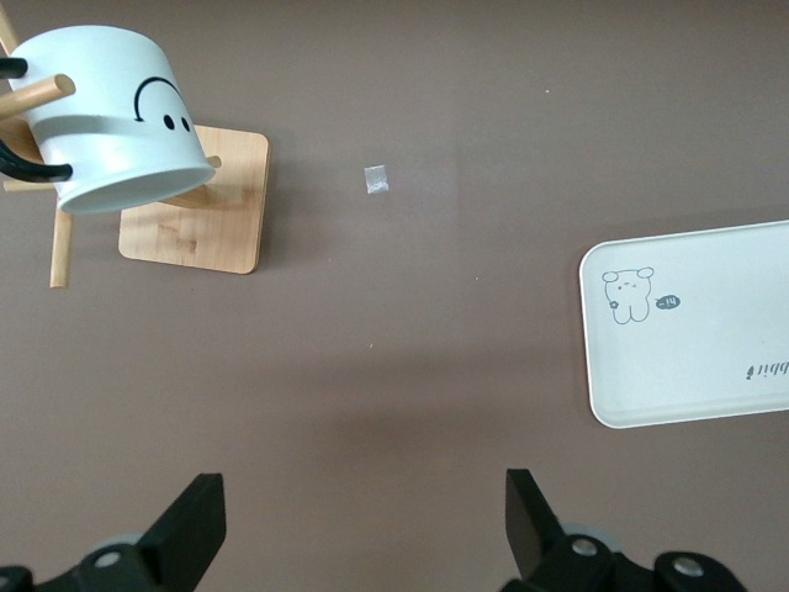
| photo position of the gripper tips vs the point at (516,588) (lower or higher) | higher |
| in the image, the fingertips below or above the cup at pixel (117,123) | below |
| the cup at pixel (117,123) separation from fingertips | 0.249 m |
